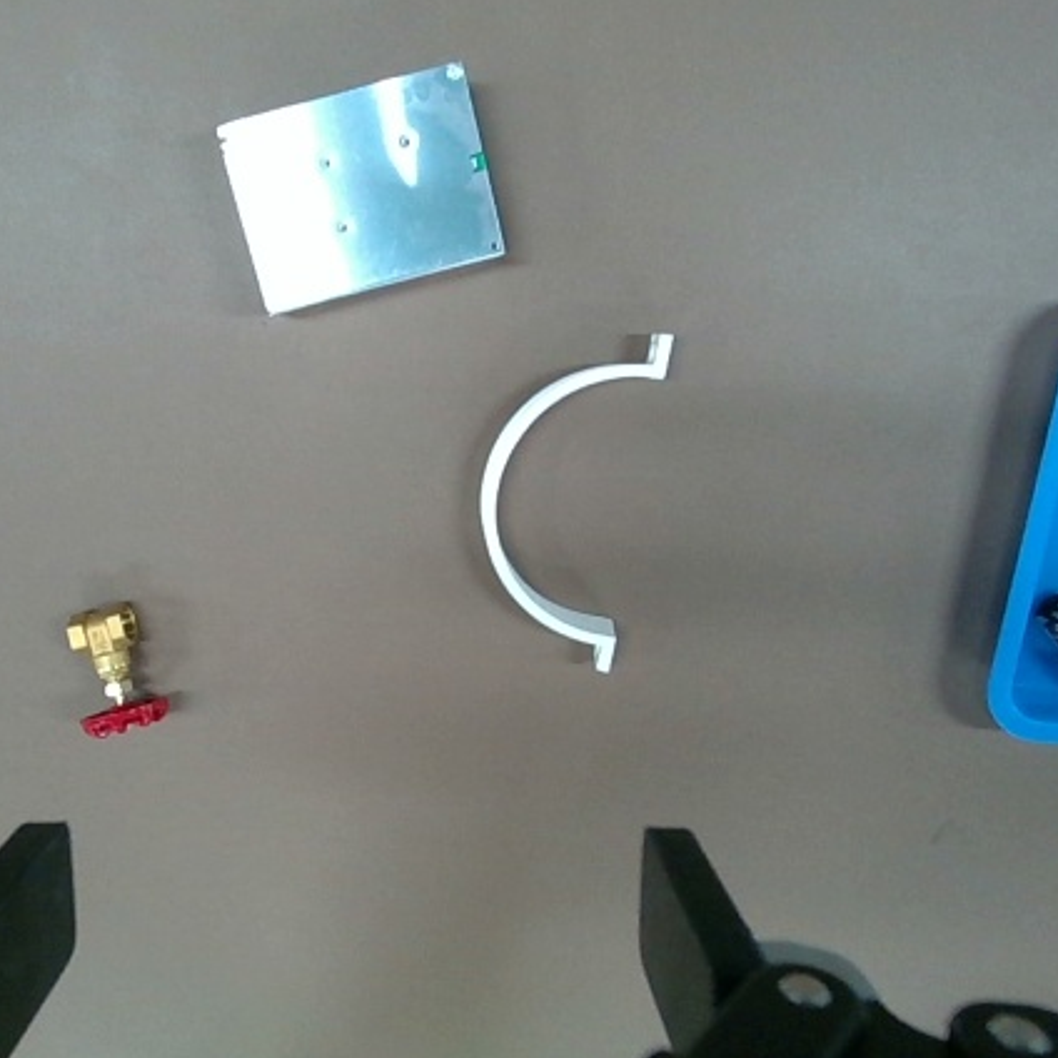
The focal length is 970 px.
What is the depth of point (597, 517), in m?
0.579
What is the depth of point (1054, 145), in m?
0.532
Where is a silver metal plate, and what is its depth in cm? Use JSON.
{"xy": [363, 185], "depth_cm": 50.1}
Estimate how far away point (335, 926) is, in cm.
64.1
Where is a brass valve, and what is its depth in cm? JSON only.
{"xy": [106, 635], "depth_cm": 57.2}
